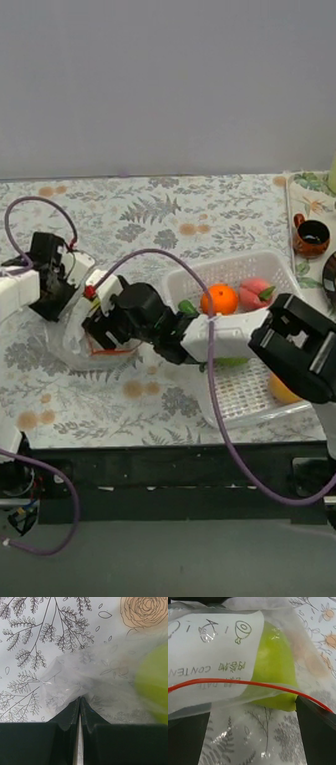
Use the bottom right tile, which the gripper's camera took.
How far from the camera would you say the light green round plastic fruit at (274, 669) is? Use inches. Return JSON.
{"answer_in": 5.1}
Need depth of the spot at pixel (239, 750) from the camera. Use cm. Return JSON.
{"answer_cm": 17.7}
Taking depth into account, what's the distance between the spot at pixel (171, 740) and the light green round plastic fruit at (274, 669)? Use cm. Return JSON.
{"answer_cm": 8.0}
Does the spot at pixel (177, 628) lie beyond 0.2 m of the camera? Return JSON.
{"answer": false}
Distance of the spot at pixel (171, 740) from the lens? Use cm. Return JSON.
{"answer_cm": 8.3}
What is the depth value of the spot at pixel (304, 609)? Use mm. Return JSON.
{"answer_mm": 219}
